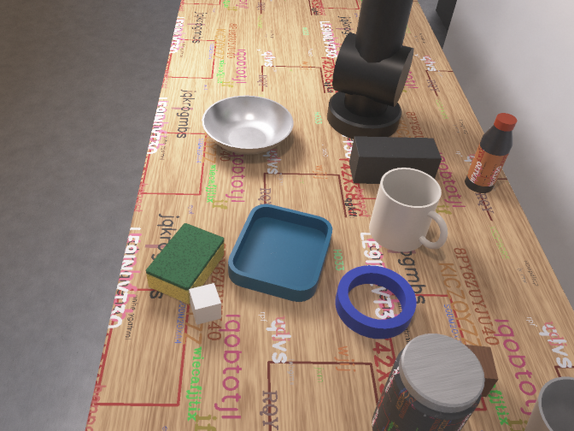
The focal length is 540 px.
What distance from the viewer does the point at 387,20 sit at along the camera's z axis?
0.874m

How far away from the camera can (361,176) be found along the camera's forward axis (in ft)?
2.987

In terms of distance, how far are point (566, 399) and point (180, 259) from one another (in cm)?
48.5

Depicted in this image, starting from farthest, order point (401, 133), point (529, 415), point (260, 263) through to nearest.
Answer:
point (401, 133)
point (260, 263)
point (529, 415)

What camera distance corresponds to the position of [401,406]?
529 millimetres

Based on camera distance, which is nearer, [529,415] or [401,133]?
[529,415]

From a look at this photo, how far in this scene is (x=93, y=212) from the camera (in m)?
2.045

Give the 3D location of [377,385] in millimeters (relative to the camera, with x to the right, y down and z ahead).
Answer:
(108, 203, 660)

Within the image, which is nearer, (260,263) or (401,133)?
(260,263)

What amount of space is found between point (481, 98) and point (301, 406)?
1.340 meters

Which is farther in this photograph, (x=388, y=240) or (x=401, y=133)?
(x=401, y=133)

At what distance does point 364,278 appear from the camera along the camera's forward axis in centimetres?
75.9

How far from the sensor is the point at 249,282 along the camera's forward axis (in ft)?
2.416

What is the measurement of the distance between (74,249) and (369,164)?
1.368m

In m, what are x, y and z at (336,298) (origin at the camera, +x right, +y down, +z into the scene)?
(0.066, 0.111, 0.737)

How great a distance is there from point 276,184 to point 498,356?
0.417 meters

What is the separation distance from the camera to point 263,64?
1.181m

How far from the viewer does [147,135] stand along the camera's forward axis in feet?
7.904

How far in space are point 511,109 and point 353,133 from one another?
2.361 ft

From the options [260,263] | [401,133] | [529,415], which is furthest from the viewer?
[401,133]

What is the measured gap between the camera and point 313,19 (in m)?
1.354

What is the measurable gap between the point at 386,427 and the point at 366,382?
0.092 m

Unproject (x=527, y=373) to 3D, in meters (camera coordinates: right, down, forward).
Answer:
(0.296, 0.194, 0.690)
